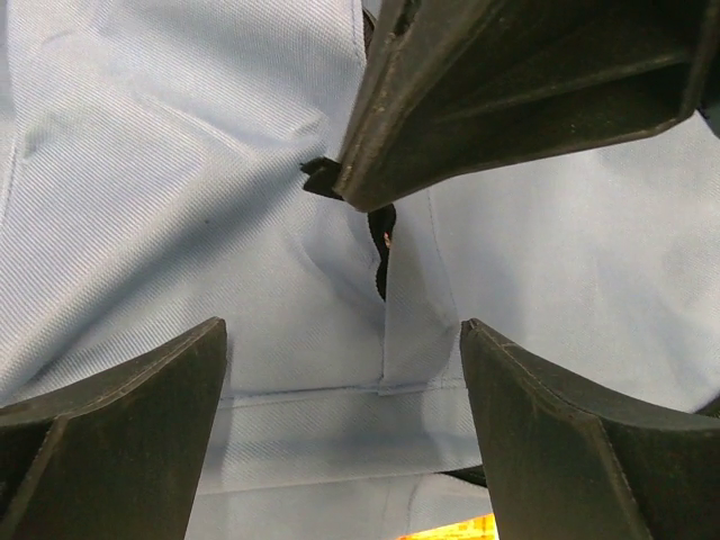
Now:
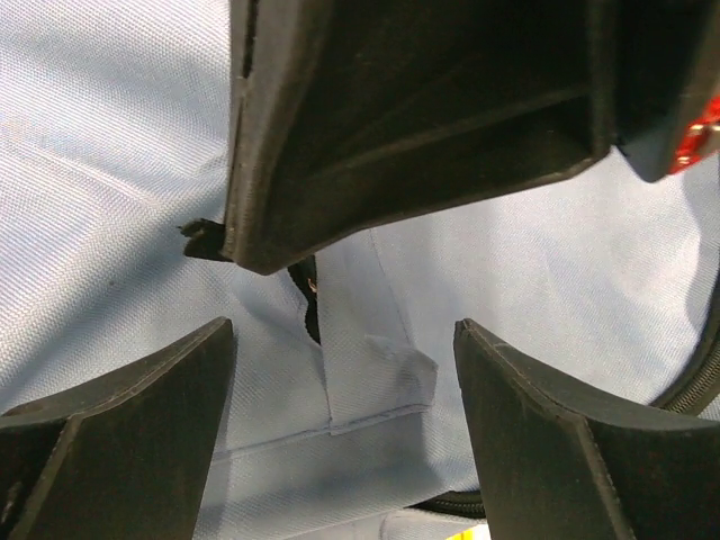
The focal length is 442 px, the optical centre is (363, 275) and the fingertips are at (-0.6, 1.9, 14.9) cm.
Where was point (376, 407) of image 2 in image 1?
[426, 374]
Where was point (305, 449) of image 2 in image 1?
[349, 404]
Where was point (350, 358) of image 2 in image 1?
[409, 319]
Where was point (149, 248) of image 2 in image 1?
[241, 195]
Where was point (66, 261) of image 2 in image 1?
[173, 196]
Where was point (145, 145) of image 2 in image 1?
[247, 108]
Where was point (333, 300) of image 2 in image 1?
[403, 259]
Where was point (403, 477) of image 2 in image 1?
[443, 444]
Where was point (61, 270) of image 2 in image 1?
[164, 204]
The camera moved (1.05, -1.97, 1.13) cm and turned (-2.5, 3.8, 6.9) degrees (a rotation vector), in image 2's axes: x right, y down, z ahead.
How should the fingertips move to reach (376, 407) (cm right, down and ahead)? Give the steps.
Match in image 1: (426, 374)
Lens distortion: small
Corrected for the turn = (426, 374) rotated by (2.5, -3.8, -6.9) degrees = (406, 347)
Parallax in y = 347 − 407 = -60 px
Pixels from centre = 347 − 275 = 72 px
Depth = (focal length × move down − pixels from centre × move ahead) ÷ parallax = (442 × (-1.97) − 72 × 1.13) ÷ (-60) = (-870.74 − 81.36) ÷ (-60) = -952.1 ÷ (-60) = 15.9 cm
Right of the camera = (x − centre x) × depth ÷ focal length = (376 − 363) × 15.9 ÷ 442 = 0.5 cm
Down from the camera = (y − centre y) × depth ÷ focal length = (407 − 275) × 15.9 ÷ 442 = 4.7 cm
From the fingertips = (right, down, depth) − fingertips = (0.5, 4.7, 15.9) − (-0.6, 1.9, 14.9) = (1.1, 2.8, 1.0) cm
Between the fingers? no
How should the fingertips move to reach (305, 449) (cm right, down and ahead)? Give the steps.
Match in image 1: (349, 404)
Lens distortion: small
Corrected for the turn = (349, 404) rotated by (2.5, -3.8, -6.9) degrees = (334, 386)
Parallax in y = 386 − 449 = -63 px
Pixels from centre = 386 − 275 = 111 px
Depth = (focal length × move down − pixels from centre × move ahead) ÷ parallax = (442 × (-1.97) − 111 × 1.13) ÷ (-63) = (-870.74 − 125.43) ÷ (-63) = -996.17 ÷ (-63) = 15.8 cm
Right of the camera = (x − centre x) × depth ÷ focal length = (305 − 363) × 15.8 ÷ 442 = -2.1 cm
Down from the camera = (y − centre y) × depth ÷ focal length = (449 − 275) × 15.8 ÷ 442 = 6.2 cm
From the fingertips = (right, down, depth) − fingertips = (-2.1, 6.2, 15.8) − (-0.6, 1.9, 14.9) = (-1.5, 4.3, 0.9) cm
Between the fingers? no
